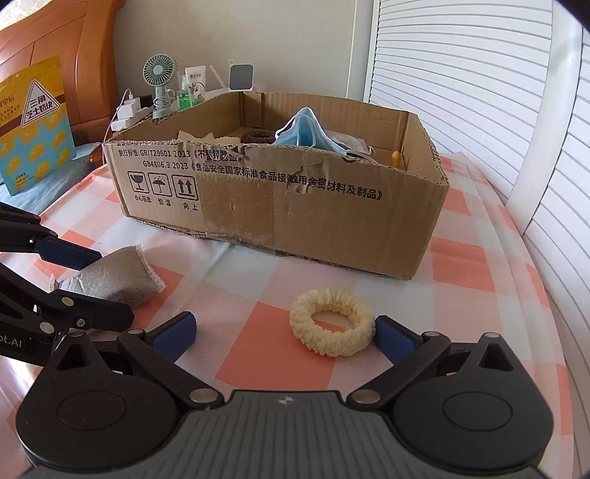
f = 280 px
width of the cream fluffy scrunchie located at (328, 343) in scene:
4.5 cm
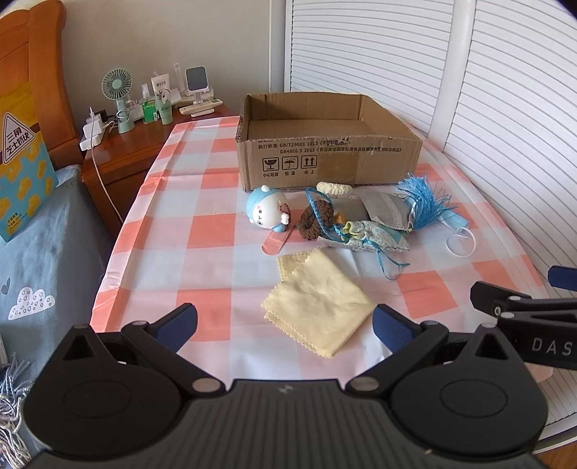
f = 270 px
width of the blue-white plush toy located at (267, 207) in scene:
4.8 cm
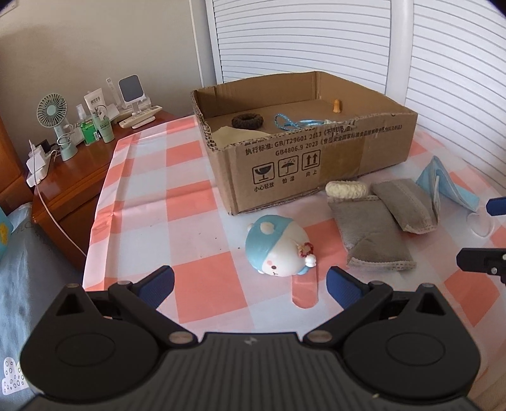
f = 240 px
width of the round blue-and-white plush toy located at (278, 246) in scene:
4.7 cm
